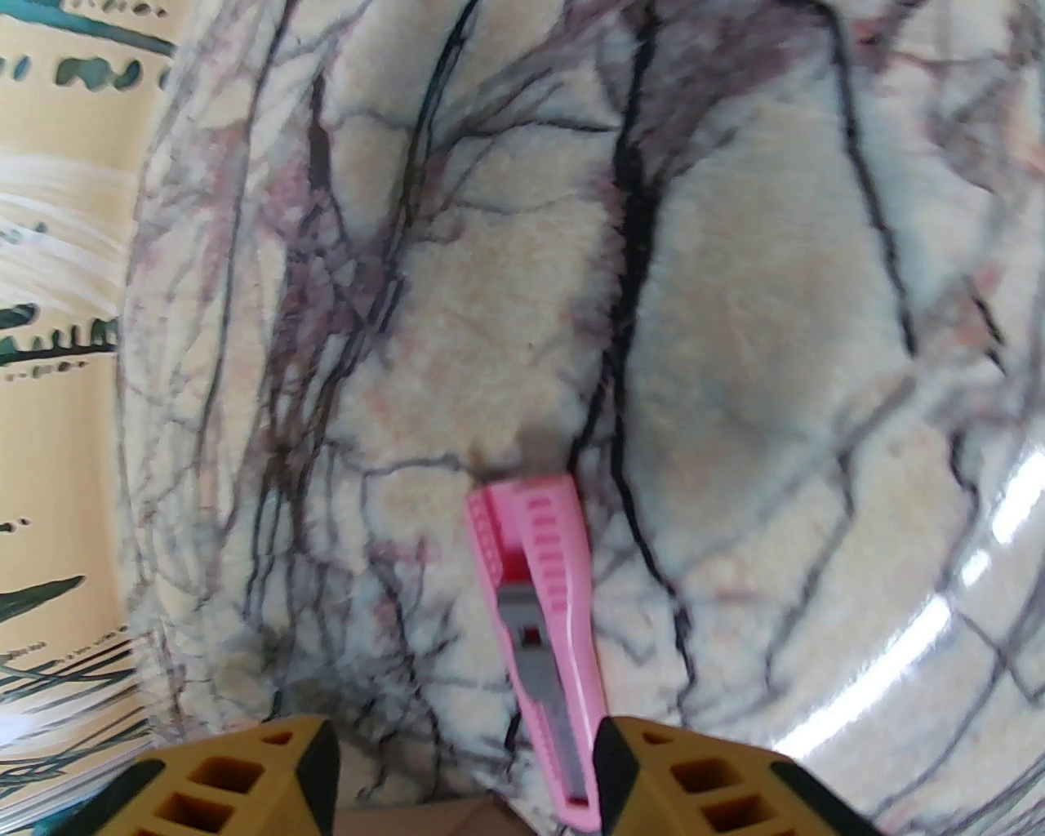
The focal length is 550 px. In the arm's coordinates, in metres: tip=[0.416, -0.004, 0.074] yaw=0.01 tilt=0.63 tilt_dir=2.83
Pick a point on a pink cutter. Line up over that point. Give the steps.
Pink cutter: at (527, 532)
Spot straight below the gripper: (619, 545)
Gap right in the picture ~ -0.023 m
Gap up in the picture ~ 0.002 m
Picture right, in the arm's axes = (cos(yaw), sin(yaw)) = (cos(0.01), sin(0.01)) = (1.000, 0.010)
Picture up, in the arm's axes = (-sin(yaw), cos(yaw)) = (-0.010, 1.000)
Move = gap right * picture right + gap up * picture up = -0.023 * (1.000, 0.010) + 0.002 * (-0.010, 1.000) = (-0.023, 0.002) m
New position = tip + move = (0.416, -0.004) + (-0.023, 0.002) = (0.393, -0.002) m
Length of the move = sqrt((-0.023)**2 + 0.002**2) = 0.023 m
Lined up to begin with (within 0.02 m)? 0.023 >= 0.02, so no
